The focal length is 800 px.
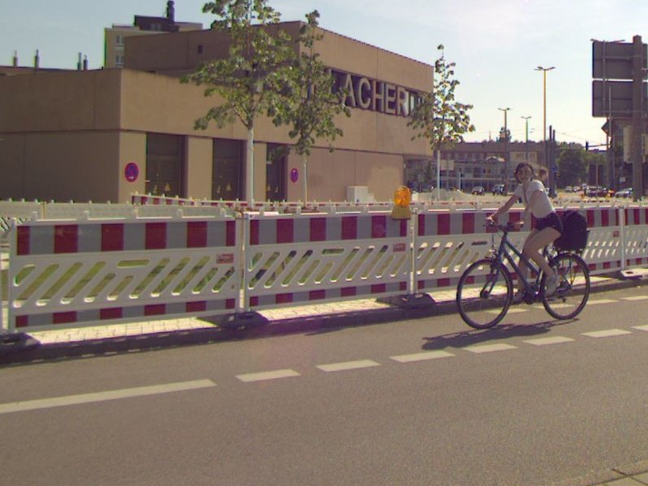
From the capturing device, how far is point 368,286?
932 centimetres

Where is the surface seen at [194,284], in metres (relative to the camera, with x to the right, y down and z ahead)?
(-1.81, 0.54, 11.83)

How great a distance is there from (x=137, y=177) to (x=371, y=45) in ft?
51.4

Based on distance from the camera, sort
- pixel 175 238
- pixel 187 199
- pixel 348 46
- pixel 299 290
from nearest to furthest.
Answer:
1. pixel 175 238
2. pixel 299 290
3. pixel 187 199
4. pixel 348 46

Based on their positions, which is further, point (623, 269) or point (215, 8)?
point (215, 8)

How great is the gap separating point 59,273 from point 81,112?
9419mm

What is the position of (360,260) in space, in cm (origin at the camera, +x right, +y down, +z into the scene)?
(73, 32, 1579)

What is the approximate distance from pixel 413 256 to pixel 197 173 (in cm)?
1223

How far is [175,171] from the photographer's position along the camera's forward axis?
26040mm

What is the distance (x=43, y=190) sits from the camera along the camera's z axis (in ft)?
82.2

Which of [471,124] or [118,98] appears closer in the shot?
[118,98]

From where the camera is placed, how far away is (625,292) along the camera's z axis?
406 inches

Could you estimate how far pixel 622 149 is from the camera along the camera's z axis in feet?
81.4

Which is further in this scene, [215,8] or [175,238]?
[215,8]

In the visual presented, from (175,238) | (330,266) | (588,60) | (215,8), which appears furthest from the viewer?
(588,60)

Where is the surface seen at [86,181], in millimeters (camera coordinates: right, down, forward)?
(-6774, -1740, 24120)

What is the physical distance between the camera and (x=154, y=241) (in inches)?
315

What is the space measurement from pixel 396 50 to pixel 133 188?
1888cm

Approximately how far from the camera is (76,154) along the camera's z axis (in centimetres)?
2426

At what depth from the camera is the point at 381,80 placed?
37181 mm

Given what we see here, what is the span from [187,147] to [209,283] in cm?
1475

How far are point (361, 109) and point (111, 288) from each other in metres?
25.1

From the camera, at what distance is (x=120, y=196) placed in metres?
23.6
